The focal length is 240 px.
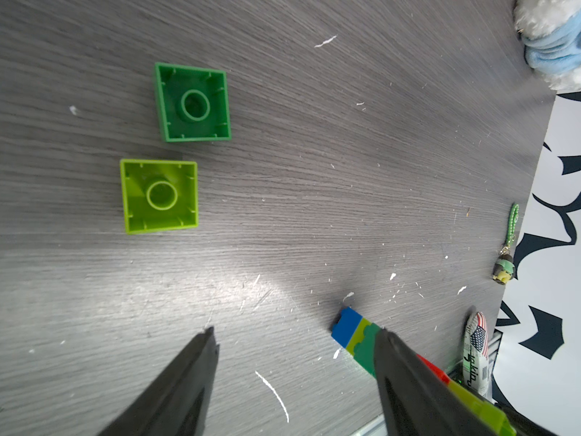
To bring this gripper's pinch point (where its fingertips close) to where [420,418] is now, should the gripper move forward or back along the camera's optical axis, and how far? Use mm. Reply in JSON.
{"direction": "back", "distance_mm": 36}

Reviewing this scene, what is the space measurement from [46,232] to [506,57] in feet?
1.813

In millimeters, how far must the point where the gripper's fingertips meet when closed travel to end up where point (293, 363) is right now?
147

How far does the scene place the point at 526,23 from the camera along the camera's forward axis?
0.330 meters

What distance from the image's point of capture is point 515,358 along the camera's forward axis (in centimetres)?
62.9

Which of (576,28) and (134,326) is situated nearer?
(134,326)

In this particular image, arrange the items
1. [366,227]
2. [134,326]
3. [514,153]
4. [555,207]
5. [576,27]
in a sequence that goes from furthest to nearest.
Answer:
[555,207]
[514,153]
[576,27]
[366,227]
[134,326]

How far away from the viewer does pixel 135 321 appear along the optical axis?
0.141m

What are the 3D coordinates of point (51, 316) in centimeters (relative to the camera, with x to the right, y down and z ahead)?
(-11.6, 4.4, 12.0)

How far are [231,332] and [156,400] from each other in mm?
117

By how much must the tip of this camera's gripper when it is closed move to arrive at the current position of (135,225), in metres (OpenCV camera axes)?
(-0.073, -0.044, 0.018)

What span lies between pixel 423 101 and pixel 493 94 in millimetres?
192

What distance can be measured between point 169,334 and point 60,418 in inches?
2.31

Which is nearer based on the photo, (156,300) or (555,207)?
(156,300)

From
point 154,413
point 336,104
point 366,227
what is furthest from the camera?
point 366,227

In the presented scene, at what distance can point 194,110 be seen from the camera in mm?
121

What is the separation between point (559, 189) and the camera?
576mm

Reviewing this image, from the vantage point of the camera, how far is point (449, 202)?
33.7 centimetres

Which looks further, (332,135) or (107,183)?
(332,135)

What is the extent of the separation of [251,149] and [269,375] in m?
0.175

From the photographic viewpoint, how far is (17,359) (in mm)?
116

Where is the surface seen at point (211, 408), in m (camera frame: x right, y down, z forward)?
(-0.058, 0.131, 0.183)

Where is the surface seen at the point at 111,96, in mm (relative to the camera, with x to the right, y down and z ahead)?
(-86, -54, 115)

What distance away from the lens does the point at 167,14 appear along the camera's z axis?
12.0cm

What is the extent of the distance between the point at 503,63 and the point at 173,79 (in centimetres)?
46.7

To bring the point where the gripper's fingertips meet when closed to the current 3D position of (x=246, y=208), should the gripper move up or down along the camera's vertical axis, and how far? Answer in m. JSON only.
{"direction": "up", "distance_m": 0.054}

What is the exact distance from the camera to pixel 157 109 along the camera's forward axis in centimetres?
11.9
